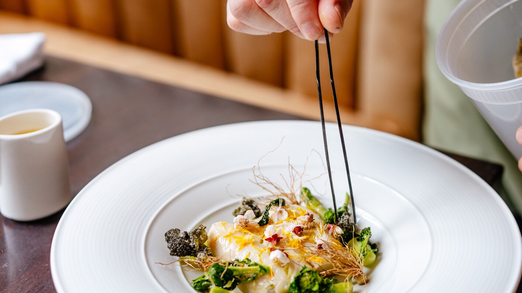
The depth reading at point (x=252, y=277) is 460 millimetres.
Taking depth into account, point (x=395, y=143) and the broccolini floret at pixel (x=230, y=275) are 184 millimetres apart.
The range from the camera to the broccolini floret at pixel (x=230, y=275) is 451 millimetres.
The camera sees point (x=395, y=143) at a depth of 572 millimetres.
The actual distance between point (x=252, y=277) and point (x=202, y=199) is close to 89 millimetres.
